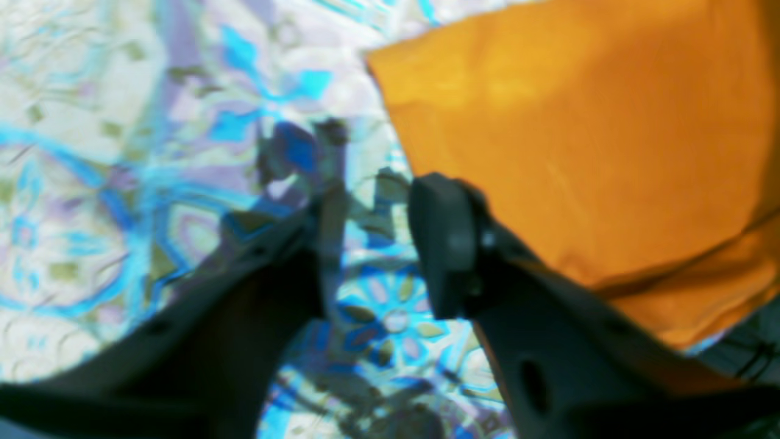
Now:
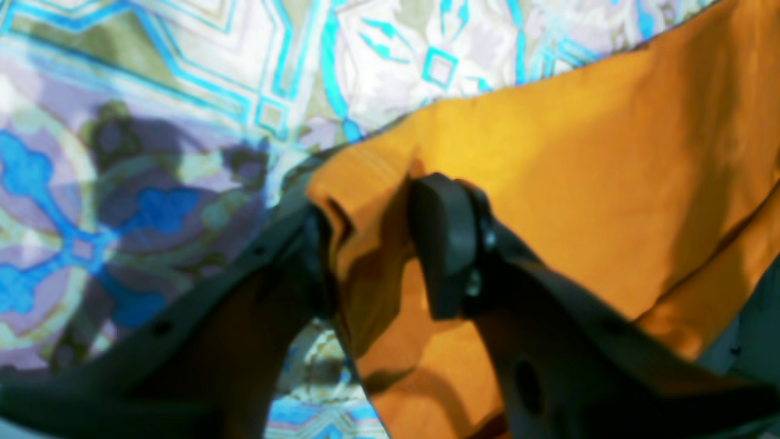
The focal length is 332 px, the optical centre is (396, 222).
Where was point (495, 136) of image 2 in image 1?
[546, 44]
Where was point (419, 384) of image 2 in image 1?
hidden
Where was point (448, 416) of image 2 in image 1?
hidden
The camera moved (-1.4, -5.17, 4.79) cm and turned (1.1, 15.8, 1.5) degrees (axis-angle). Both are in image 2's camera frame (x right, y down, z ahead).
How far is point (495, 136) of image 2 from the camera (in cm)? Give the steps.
Same point in image 1: (546, 44)
Lens distortion: small
Corrected for the turn = (546, 44) rotated by (-1.1, -15.8, -1.5) degrees = (441, 63)
Disparity in y = 63 - 136 = -73 px
Pixels from centre = 63 - 222 = -159 px
Depth = (focal length * move down - pixels from centre * move ahead) / disparity = (332 * (-5.17) - (-159) * 4.79) / (-73) = (-1716.44 - (-761.61)) / (-73) = -954.83 / (-73) = 13.1 cm
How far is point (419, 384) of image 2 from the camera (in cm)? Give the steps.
Same point in image 1: hidden, so can't triangulate
Estimated depth ~ 13.9 cm
